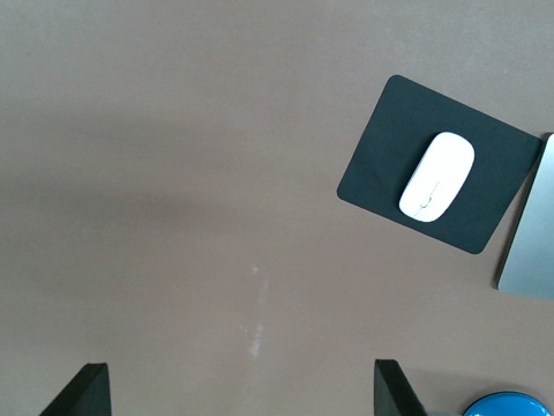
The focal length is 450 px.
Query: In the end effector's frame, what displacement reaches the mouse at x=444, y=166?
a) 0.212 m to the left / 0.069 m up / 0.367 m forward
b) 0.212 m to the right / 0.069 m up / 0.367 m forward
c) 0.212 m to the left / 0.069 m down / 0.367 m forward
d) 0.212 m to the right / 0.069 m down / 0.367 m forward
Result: b) 0.212 m to the right / 0.069 m up / 0.367 m forward
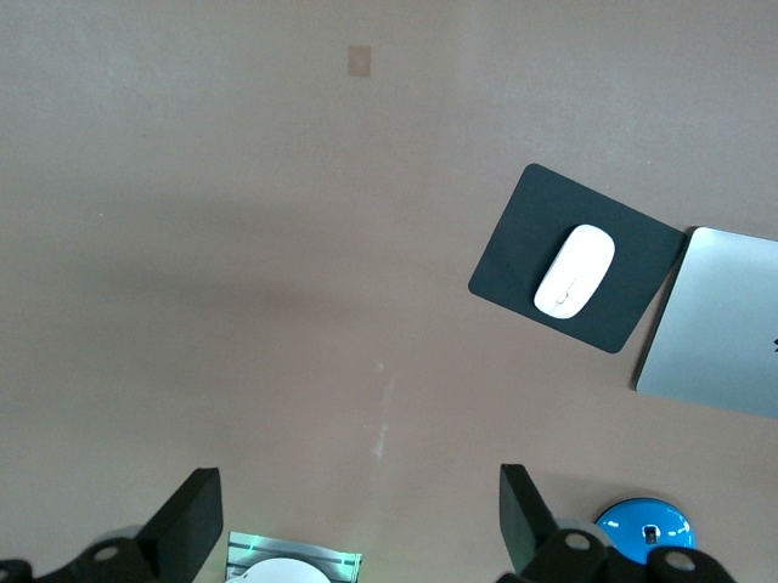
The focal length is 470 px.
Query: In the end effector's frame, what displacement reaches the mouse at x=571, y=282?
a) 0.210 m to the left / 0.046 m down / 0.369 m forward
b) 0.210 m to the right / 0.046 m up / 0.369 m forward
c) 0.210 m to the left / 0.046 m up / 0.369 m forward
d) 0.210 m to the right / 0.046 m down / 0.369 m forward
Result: b) 0.210 m to the right / 0.046 m up / 0.369 m forward
